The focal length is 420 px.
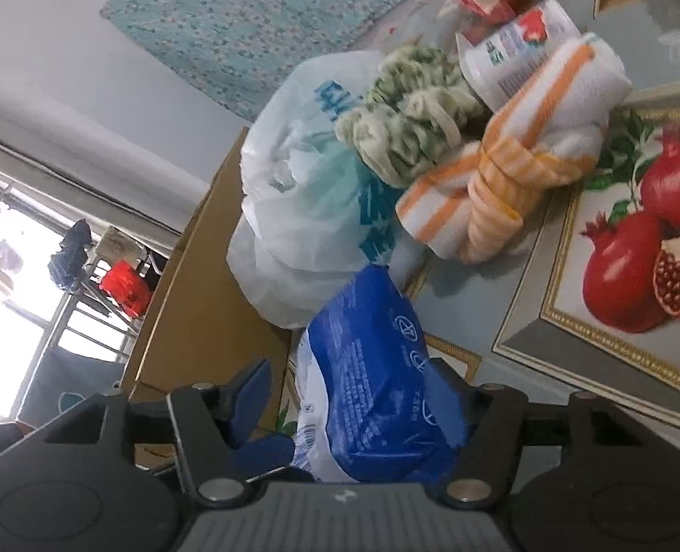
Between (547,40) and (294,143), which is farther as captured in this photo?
(294,143)

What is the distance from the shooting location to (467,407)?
0.090m

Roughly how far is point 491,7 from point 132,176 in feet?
5.875

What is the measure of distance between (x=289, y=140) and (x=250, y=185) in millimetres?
50

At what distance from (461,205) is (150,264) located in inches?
91.50

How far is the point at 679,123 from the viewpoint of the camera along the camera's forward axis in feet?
0.443

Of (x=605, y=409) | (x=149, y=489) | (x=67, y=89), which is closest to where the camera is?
(x=149, y=489)

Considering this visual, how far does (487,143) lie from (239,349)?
0.265m

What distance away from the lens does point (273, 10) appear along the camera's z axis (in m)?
1.640

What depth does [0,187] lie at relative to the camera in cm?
233.0

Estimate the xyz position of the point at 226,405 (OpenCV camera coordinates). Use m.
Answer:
(-0.027, 0.031, 0.094)

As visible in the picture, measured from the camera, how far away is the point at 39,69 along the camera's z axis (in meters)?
1.402

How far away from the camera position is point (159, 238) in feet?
5.963

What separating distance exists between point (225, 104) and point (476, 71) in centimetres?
208.7

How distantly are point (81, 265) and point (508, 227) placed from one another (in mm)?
2784

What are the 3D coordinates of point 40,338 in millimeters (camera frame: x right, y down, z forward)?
(-2049, 428, 2310)

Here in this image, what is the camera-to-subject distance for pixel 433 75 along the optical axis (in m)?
0.221

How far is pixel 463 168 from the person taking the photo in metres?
0.203

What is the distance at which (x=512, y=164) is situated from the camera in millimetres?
182

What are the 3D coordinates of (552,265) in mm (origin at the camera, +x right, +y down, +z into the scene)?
(103, -5, 185)

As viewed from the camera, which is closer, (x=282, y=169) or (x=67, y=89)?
(x=282, y=169)

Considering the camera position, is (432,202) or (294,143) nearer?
(432,202)

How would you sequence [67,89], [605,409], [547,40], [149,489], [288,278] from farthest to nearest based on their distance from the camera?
[67,89]
[288,278]
[547,40]
[605,409]
[149,489]
